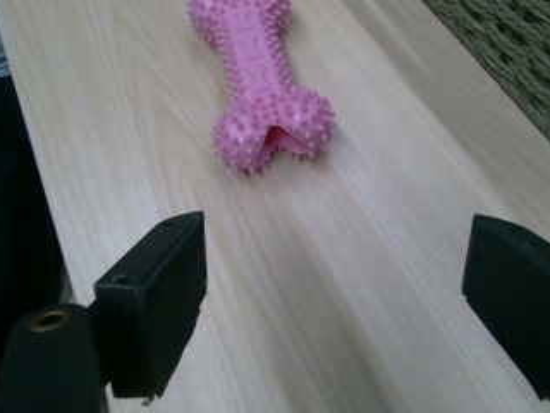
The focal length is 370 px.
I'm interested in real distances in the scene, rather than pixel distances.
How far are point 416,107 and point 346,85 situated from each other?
41mm

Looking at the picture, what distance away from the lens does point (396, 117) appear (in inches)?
7.70

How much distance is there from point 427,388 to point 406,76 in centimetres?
15.8

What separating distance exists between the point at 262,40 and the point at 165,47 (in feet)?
0.236

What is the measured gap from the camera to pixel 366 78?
0.207 m

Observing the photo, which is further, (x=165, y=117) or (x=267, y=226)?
(x=165, y=117)

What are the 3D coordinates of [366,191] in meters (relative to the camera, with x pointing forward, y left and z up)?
(0.181, -0.045, 0.007)

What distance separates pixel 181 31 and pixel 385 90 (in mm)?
130

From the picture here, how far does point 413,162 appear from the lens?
185 millimetres

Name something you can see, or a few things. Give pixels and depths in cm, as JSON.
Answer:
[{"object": "toy", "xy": [263, 81], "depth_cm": 17.8}]

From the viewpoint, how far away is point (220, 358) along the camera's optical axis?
0.521 feet

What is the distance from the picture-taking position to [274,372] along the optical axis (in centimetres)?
15.4

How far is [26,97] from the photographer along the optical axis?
22.4 cm

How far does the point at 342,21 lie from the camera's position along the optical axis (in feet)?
0.739

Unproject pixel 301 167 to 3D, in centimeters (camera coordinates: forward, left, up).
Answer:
(19.0, -1.4, 2.0)

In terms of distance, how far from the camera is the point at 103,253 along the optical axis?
0.182 meters

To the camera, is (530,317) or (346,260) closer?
(530,317)

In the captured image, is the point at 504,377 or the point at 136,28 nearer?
the point at 504,377
